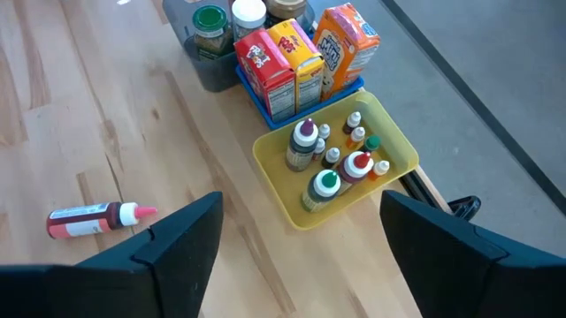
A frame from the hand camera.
Identify which of the purple cap at [307, 128] and the yellow bin at [287, 182] is farther from the gripper's fingertips.
yellow bin

Looking at this image, which object is farther from the gripper's fingertips: the purple-capped bottle at [302, 147] or the dark red squeeze bottle at [95, 219]?
dark red squeeze bottle

